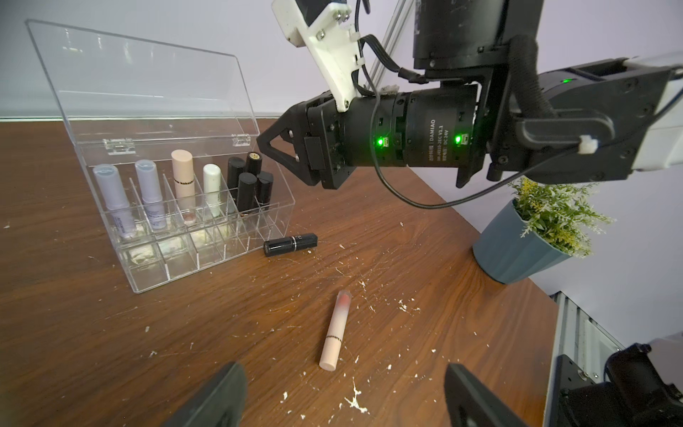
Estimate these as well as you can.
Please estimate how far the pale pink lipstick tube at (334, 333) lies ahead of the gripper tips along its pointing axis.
0.134 meters
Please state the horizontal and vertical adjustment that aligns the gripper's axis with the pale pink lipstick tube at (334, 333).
left by 0.008 meters, down by 0.133 meters
